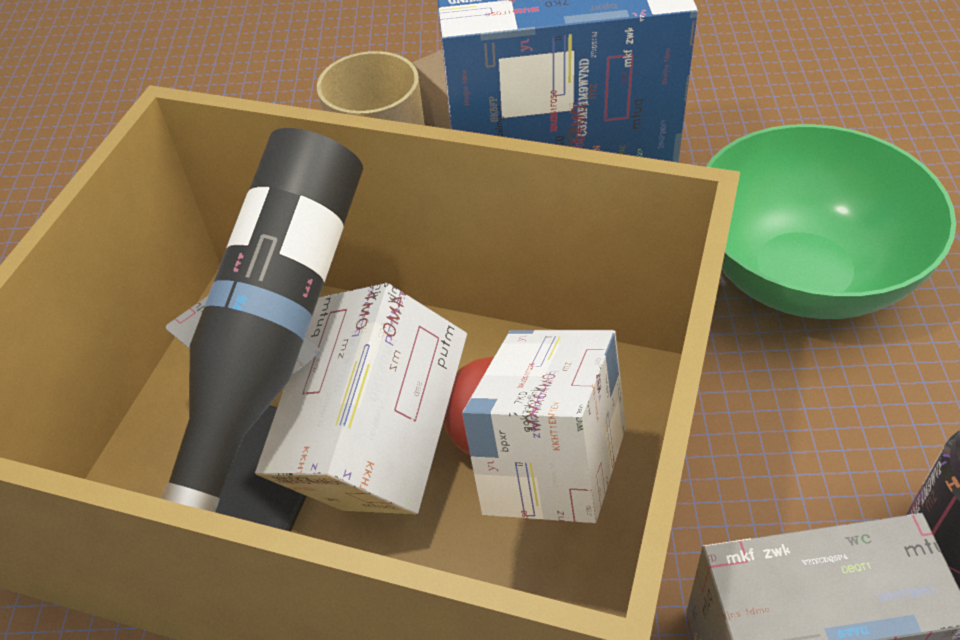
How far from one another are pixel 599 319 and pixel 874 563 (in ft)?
0.86

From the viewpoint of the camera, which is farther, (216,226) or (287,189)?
(216,226)

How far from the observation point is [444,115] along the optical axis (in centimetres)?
85.1

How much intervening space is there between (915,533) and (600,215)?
0.853 feet

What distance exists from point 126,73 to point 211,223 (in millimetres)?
321

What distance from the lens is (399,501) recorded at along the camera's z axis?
0.57 metres

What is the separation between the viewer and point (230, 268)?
0.55 meters

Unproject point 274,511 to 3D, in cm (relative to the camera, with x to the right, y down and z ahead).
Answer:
(-13.3, 12.4, 62.8)

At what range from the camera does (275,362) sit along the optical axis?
0.54 metres

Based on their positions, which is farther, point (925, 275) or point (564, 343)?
point (925, 275)

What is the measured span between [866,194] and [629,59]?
26.3cm

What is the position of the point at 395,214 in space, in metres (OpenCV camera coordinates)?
(-0.059, -0.074, 0.678)

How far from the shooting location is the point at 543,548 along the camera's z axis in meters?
0.61

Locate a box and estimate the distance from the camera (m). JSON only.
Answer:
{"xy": [547, 425], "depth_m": 0.492}

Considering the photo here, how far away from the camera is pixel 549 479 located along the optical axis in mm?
507

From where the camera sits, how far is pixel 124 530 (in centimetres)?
47.0

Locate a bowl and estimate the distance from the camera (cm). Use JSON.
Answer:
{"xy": [831, 220], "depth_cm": 77.1}

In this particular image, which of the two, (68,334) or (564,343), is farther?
(68,334)

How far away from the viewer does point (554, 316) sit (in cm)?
71.1
